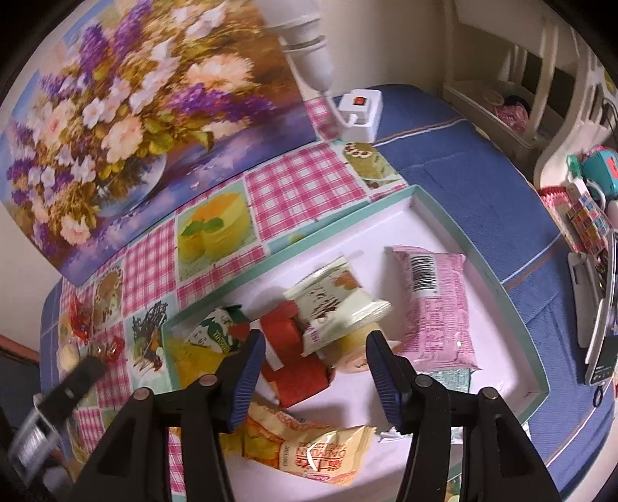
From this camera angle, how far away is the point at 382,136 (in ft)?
0.89

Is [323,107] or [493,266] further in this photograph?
[323,107]

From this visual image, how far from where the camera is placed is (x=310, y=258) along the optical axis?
221 mm

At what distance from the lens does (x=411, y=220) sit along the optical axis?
21.5cm

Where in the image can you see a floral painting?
[135, 108]

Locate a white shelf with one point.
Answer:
(541, 77)

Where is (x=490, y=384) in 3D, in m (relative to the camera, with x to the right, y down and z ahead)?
(0.148, 0.094, 0.141)

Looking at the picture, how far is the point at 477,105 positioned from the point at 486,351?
397mm

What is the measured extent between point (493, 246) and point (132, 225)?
1.601ft

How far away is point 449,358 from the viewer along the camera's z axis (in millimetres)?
130

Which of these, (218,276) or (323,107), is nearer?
(218,276)

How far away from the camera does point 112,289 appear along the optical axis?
11.40 inches

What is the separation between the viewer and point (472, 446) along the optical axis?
4.5 cm

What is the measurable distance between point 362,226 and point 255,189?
5.86 inches

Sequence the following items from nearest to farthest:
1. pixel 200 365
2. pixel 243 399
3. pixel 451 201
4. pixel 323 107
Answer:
pixel 243 399
pixel 200 365
pixel 451 201
pixel 323 107

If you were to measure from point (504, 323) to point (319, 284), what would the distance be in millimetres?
166

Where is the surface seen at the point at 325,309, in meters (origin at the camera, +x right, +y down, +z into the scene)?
(0.008, 0.025, 0.158)

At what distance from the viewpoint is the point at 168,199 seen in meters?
0.29

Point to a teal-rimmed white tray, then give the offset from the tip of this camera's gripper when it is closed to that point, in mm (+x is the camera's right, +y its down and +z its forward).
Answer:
(390,220), offset (74, -86, 90)

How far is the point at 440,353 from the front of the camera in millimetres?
131
